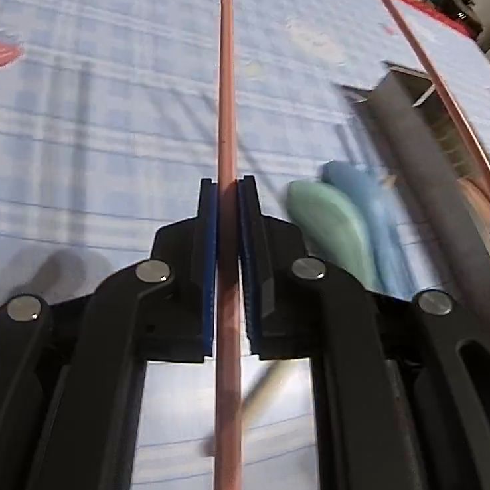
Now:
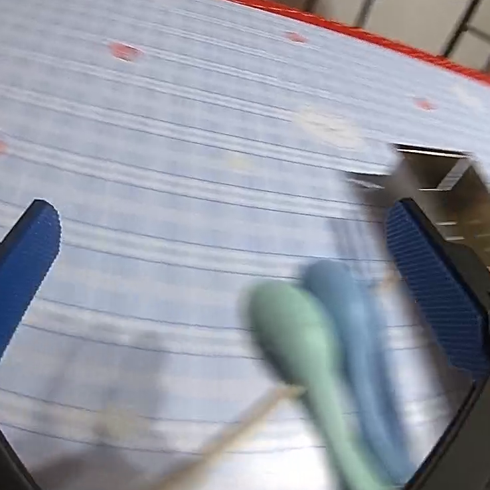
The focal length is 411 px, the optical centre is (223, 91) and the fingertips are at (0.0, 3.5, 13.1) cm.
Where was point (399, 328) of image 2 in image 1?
[402, 227]
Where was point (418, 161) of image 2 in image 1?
[403, 79]
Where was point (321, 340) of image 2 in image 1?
[358, 235]
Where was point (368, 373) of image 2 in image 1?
[391, 265]
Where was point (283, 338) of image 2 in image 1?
[332, 233]
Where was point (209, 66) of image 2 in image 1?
out of view
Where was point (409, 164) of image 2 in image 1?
[396, 81]
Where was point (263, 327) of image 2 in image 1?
[308, 224]
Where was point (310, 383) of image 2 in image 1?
[356, 274]
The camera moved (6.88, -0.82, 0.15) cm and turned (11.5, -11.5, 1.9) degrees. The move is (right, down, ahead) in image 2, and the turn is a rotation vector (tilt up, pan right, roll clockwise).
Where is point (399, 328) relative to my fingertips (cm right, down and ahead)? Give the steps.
Same point in image 1: (402, 227)
Lens distortion: significant, but it mostly cancels in the depth
With the camera's turn undone = (402, 227) rotated by (-11.5, 11.5, -1.9) degrees = (544, 343)
Disparity in x = 544 - 399 = 145 px
Pixels from centre = 544 - 223 = 321 px
Depth = (focal length * move right - pixels from centre * move ahead) / disparity = (411 * 6.88 - 321 * 0.15) / 145 = (2827.68 - 48.15) / 145 = 2779.53 / 145 = 19.2 cm
Right of the camera ~ 10.1 cm
Down from the camera ~ 13.7 cm
From the fingertips = (right, down, depth) - fingertips = (10.1, 13.7, 19.2) - (0.0, 3.5, 13.1) = (10.1, 10.2, 6.1) cm
Is that point where the fingertips would close? no
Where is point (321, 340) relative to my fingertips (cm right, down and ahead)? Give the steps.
Same point in image 1: (358, 235)
Lens distortion: significant, but it mostly cancels in the depth
With the camera's turn undone = (358, 235) rotated by (-11.5, 11.5, -1.9) degrees = (486, 350)
Disparity in x = 486 - 321 = 165 px
Pixels from centre = 486 - 223 = 263 px
Depth = (focal length * move right - pixels from centre * move ahead) / disparity = (411 * 6.88 - 263 * 0.15) / 165 = (2827.68 - 39.45) / 165 = 2788.23 / 165 = 16.9 cm
Right of the camera ~ 4.8 cm
Down from the camera ~ 12.1 cm
From the fingertips = (right, down, depth) - fingertips = (4.8, 12.1, 16.9) - (0.0, 3.5, 13.1) = (4.8, 8.6, 3.8) cm
Is that point where the fingertips would close? no
